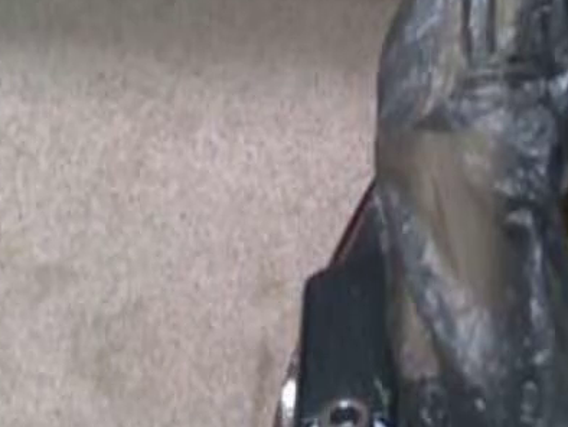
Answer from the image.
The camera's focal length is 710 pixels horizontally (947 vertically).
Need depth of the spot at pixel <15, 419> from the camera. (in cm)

40.1

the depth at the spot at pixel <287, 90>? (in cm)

51.3

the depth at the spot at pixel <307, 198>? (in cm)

47.5

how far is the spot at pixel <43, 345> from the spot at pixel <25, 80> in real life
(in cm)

15.4

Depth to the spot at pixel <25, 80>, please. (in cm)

49.8

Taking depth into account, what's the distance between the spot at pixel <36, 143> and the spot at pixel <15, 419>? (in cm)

14.3

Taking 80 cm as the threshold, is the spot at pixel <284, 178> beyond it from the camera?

No

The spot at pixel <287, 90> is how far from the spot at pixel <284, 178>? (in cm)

5.9

